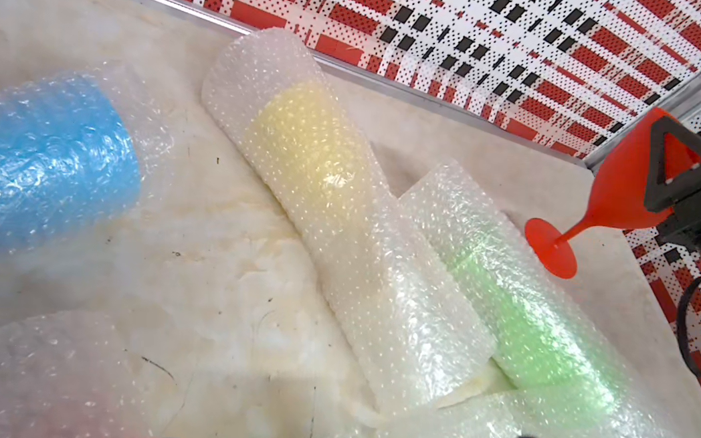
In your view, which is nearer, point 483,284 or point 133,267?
point 133,267

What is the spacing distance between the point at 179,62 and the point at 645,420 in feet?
1.69

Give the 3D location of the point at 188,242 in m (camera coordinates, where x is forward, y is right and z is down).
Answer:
(0.342, -0.124, 0.017)

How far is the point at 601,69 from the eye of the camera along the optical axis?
2.330 feet

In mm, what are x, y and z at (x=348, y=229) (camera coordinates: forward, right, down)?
(335, -1, 7)

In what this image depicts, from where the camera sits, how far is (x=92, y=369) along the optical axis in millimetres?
198

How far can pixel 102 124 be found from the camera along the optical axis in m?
0.26

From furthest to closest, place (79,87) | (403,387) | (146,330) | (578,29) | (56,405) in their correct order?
(578,29) → (403,387) → (146,330) → (79,87) → (56,405)

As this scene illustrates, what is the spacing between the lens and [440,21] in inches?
23.81

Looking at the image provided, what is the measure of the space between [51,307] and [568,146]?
0.83m

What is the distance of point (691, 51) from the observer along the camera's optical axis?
0.70 metres

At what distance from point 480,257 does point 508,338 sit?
0.07m

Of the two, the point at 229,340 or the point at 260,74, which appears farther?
the point at 260,74

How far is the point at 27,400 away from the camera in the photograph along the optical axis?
0.17m

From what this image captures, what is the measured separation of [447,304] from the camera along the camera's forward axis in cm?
32.8

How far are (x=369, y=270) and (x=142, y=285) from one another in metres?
0.16

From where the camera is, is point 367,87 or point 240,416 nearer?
point 240,416

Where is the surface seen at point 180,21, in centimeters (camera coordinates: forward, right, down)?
(45.9, -17.6, -19.1)

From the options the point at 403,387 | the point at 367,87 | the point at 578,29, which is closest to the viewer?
the point at 403,387

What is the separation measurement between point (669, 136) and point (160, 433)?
44.8 cm

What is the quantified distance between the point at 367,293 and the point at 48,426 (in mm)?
200

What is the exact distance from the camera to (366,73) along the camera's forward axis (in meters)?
0.62

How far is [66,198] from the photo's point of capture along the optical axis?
248 mm
